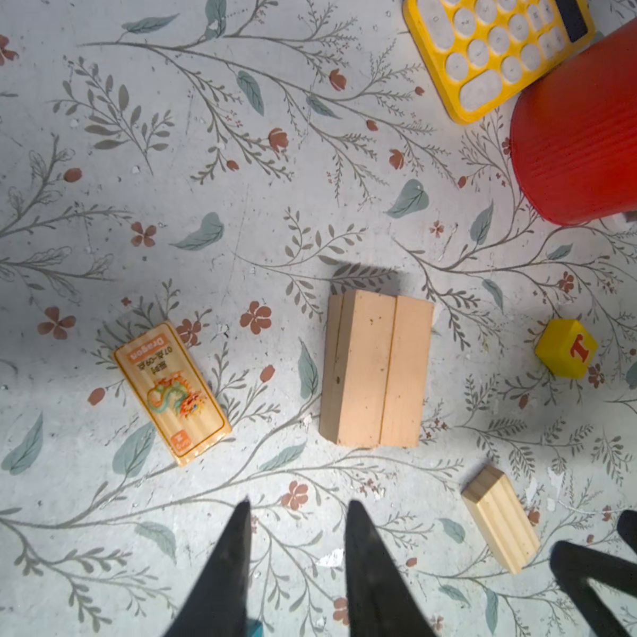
Ignoring the half of the frame that the yellow calculator is in, which half remains to look at, left or right?
A: left B: right
A
Moving the yellow calculator which way, right or left, would make it more off-centre in the picture?
A: left B: right
B
If the centre marker had to be moved to sit on the yellow cube @ (568, 348), should the marker go left or right?
A: right B: left
A
